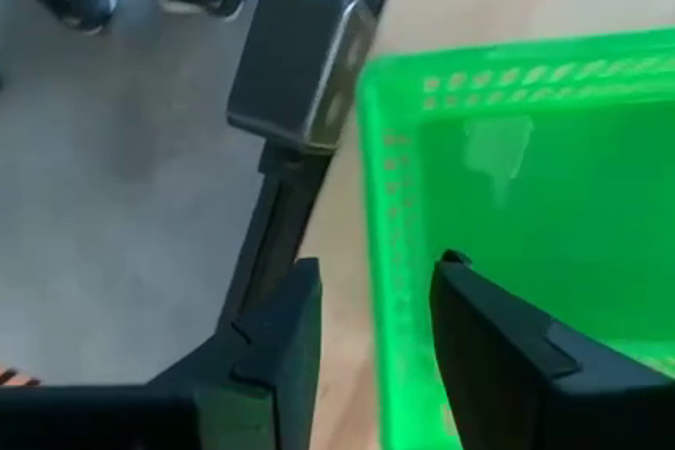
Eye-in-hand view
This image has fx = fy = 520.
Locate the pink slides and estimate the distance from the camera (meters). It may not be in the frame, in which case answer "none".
none
